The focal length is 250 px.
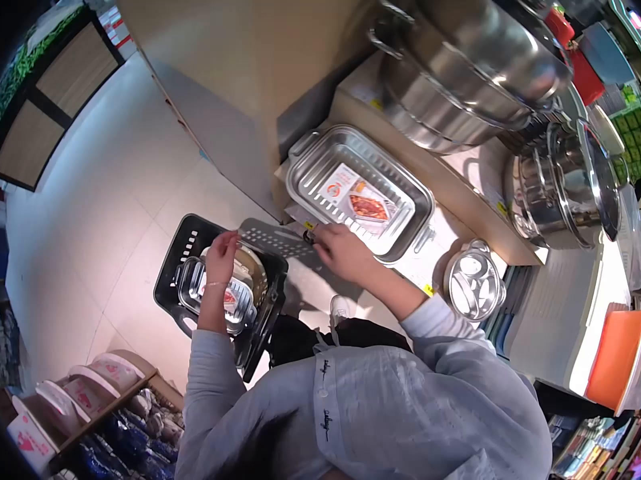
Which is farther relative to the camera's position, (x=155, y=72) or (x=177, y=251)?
(x=177, y=251)

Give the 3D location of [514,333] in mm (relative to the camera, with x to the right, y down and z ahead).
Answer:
(534, 262, 493)

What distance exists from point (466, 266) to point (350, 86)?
52.1 cm

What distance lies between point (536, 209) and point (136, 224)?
73.78 inches

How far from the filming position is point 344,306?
1320 millimetres

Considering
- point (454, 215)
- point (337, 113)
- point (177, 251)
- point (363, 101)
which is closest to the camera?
point (363, 101)

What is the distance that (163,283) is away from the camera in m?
0.86

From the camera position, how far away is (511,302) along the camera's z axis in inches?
22.56

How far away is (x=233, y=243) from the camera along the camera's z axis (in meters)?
0.50

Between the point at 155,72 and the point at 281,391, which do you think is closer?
the point at 281,391

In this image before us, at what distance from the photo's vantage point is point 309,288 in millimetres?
1342

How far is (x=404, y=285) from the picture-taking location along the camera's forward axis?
0.36 metres

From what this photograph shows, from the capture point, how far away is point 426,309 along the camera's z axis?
0.34 m

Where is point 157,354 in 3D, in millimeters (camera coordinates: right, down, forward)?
(-1019, 695, 1163)

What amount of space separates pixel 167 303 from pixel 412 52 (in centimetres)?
111.4

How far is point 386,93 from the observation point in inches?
15.12

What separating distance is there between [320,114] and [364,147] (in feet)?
0.45

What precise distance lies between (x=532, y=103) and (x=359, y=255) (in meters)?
0.39

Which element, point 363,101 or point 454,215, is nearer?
point 363,101

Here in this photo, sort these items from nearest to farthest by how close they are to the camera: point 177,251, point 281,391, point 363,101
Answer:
point 281,391 → point 363,101 → point 177,251

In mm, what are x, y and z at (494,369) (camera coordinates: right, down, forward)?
(202, 153, 208)

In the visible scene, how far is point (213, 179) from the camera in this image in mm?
1235

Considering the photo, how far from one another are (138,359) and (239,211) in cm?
124.1
